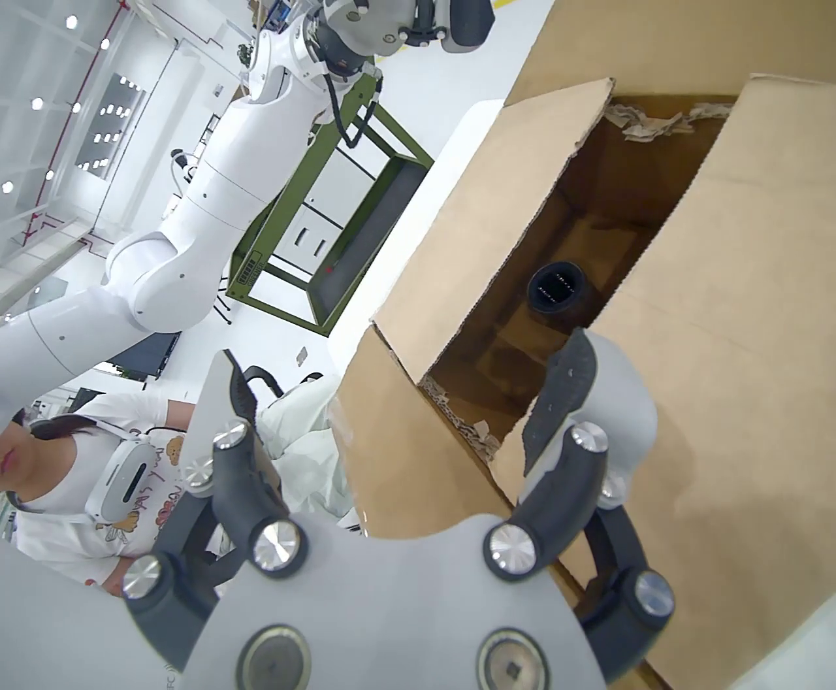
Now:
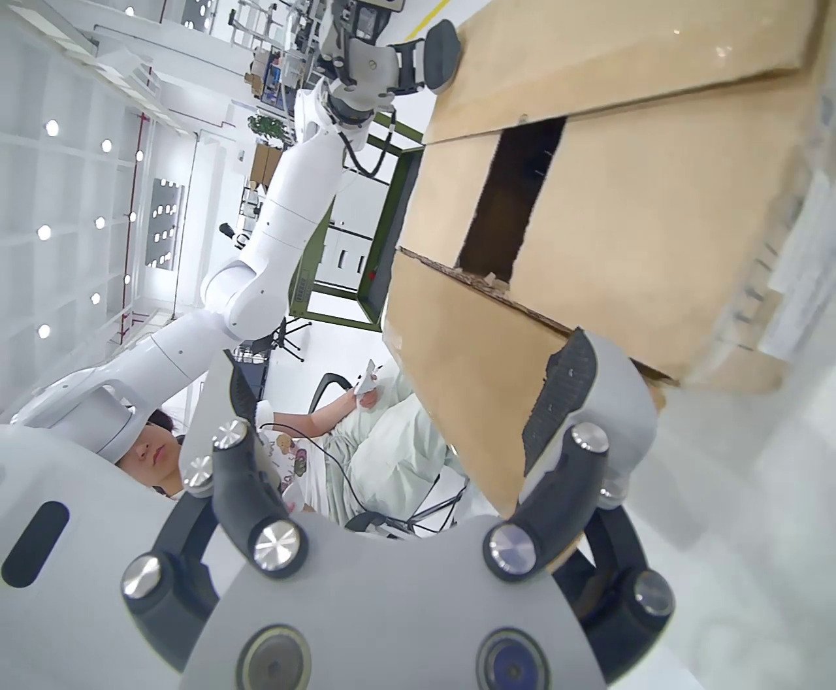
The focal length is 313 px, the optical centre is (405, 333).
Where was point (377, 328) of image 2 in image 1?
[322, 332]
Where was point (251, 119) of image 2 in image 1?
[242, 47]
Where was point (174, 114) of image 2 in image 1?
[159, 11]
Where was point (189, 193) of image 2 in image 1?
[148, 100]
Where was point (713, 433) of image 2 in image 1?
hidden
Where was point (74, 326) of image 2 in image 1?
out of view
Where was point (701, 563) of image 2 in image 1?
out of view
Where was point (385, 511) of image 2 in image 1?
hidden
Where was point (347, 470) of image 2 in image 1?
hidden
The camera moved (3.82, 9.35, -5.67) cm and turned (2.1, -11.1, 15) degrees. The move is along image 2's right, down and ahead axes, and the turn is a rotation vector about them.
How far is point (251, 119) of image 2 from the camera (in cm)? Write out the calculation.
Same point in image 1: (242, 47)
Lens distortion: too large to triangulate
Depth by eye: about 506.8 cm
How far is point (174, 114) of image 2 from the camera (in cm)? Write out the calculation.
Same point in image 1: (159, 11)
Lens distortion: too large to triangulate
Depth by eye: about 515.5 cm
